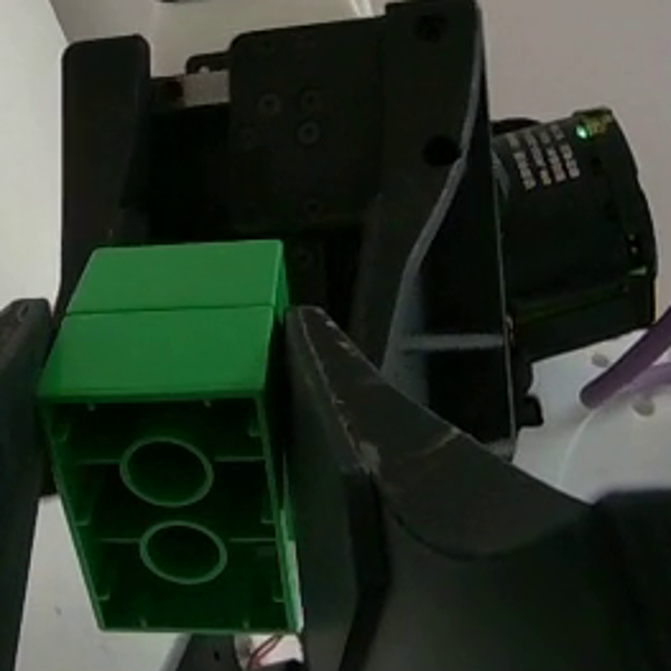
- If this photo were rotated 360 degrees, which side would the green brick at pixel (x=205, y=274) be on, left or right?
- left
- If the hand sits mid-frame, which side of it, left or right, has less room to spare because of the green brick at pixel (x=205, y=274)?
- left
